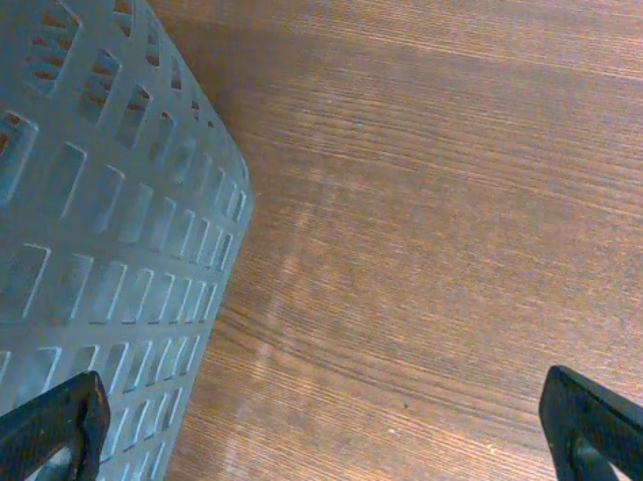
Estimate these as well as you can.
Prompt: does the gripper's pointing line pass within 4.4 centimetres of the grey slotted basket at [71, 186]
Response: No

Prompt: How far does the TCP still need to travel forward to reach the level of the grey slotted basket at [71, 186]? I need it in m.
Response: 0.078 metres.

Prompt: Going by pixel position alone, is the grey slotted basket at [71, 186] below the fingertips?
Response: No.

